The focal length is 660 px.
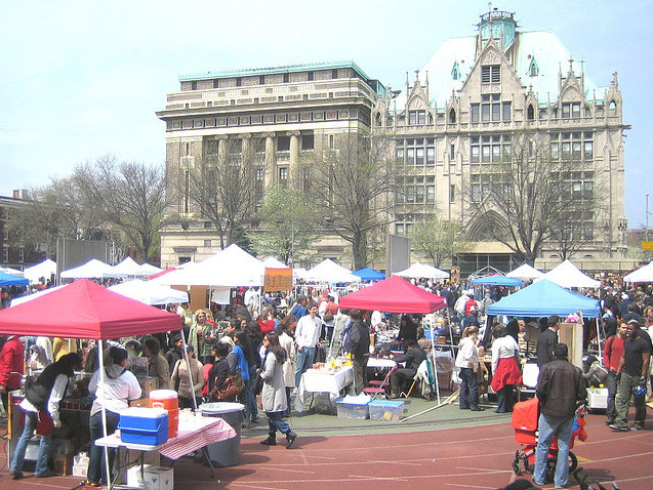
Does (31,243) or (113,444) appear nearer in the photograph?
(113,444)

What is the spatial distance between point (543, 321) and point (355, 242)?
28.8m

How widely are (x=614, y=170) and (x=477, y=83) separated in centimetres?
1534

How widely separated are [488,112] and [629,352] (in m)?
55.9

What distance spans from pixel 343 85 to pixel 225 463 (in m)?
67.2

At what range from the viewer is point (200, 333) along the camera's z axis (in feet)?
49.0

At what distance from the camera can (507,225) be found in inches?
2037

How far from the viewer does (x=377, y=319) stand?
2217cm

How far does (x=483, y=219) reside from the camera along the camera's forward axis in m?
58.9

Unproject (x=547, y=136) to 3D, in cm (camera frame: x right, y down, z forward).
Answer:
(1783, -871, 5280)

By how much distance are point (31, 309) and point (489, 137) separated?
60.1m

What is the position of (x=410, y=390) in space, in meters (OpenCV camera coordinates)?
(1.87, 3.22, 14.57)

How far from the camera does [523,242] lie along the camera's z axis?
4804cm

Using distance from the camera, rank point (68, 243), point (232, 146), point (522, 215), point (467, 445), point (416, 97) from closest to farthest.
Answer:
point (467, 445) → point (68, 243) → point (522, 215) → point (232, 146) → point (416, 97)

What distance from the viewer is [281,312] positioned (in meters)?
26.9

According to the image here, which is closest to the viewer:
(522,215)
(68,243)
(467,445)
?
(467,445)

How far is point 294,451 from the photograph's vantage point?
33.3ft

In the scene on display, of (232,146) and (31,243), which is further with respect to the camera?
(31,243)

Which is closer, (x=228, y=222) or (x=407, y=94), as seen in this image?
(x=228, y=222)

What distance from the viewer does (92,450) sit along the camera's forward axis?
8.05 m

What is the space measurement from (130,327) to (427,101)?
2406 inches

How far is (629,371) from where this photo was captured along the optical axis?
447 inches

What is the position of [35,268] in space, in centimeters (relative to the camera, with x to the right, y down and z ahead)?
(-1563, 124, 3518)
